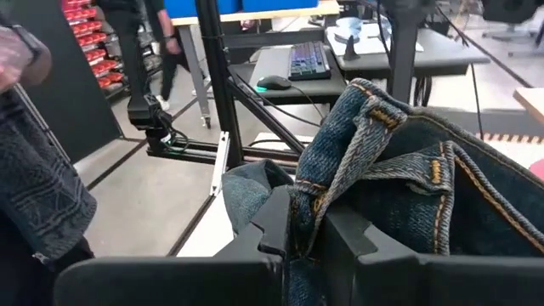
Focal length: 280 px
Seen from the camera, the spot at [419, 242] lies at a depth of 9.8 centimetres.
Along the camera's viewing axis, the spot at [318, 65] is 106.3 centimetres out.
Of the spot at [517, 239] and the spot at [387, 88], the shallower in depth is the spot at [517, 239].
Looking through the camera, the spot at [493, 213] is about 11.1 centimetres away.
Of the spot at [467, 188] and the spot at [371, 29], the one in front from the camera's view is the spot at [467, 188].
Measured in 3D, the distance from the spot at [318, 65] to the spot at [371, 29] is 29.3 centimetres.
